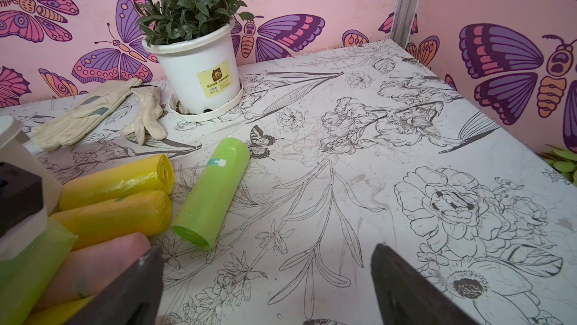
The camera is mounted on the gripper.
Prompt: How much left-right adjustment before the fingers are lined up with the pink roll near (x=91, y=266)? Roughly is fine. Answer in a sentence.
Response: Measured sideways from the fingers, the position of the pink roll near (x=91, y=266) is 0.18 meters to the left.

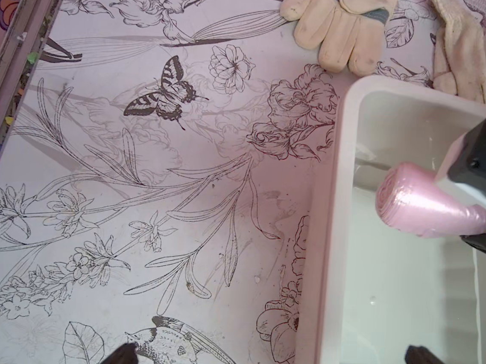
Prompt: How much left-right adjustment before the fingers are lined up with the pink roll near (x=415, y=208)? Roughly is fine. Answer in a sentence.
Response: Measured sideways from the fingers, the position of the pink roll near (x=415, y=208) is 0.09 meters to the right.

